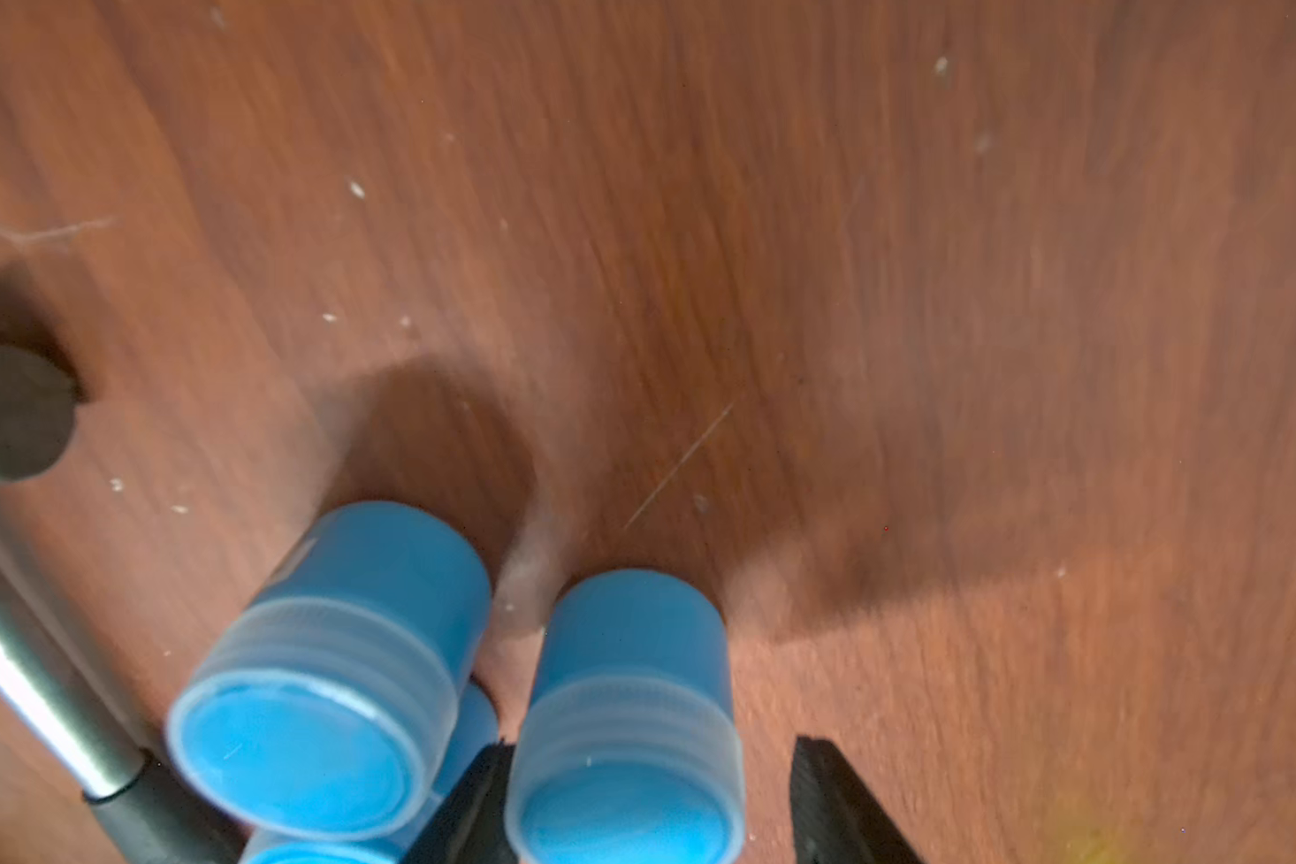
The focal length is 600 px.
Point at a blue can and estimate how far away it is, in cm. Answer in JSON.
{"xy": [310, 725], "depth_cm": 7.4}
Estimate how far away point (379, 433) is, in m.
0.090
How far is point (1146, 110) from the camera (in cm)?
6.7
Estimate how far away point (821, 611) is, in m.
0.104
